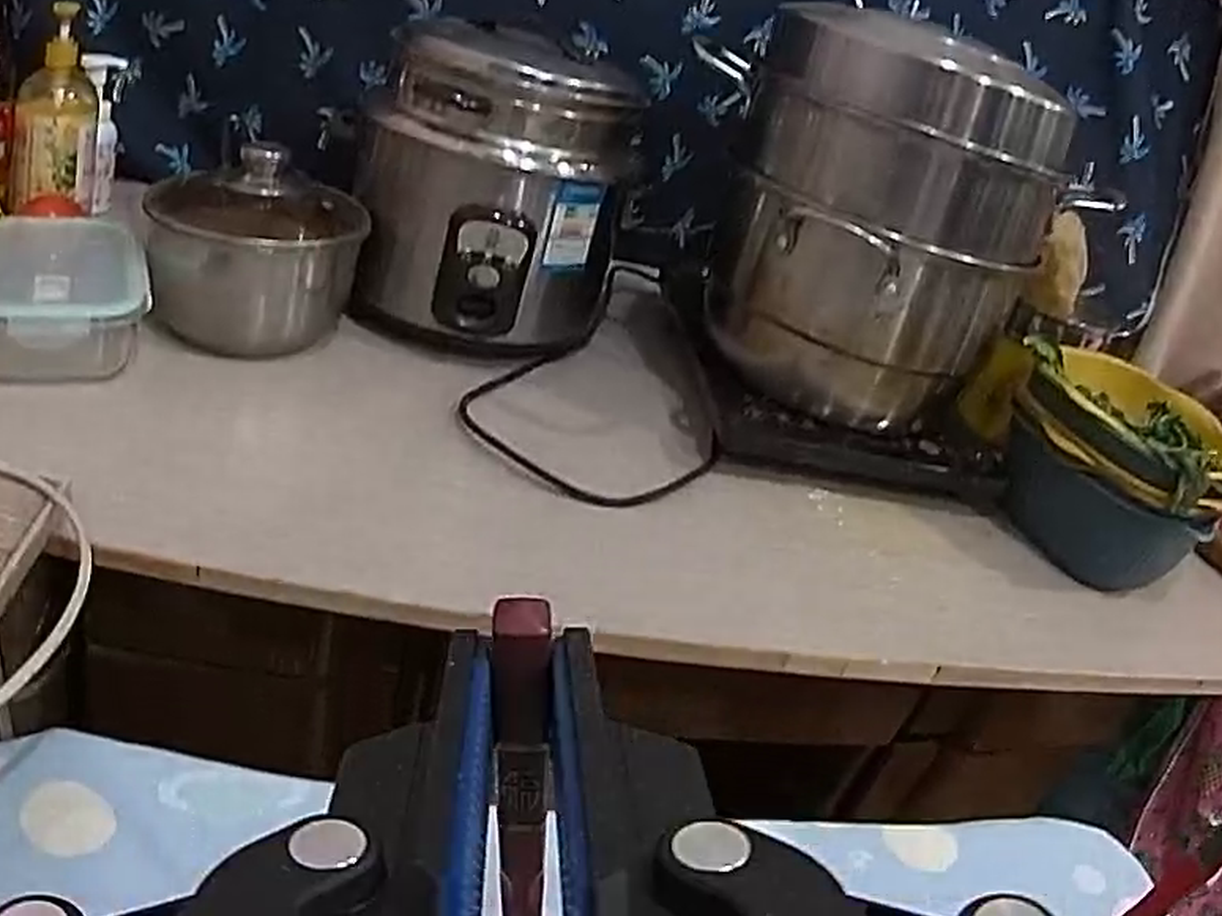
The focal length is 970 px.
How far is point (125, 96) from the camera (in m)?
1.028
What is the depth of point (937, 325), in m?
0.726
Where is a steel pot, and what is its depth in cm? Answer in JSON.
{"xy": [249, 251], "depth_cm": 71.1}
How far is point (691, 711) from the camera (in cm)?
72.8
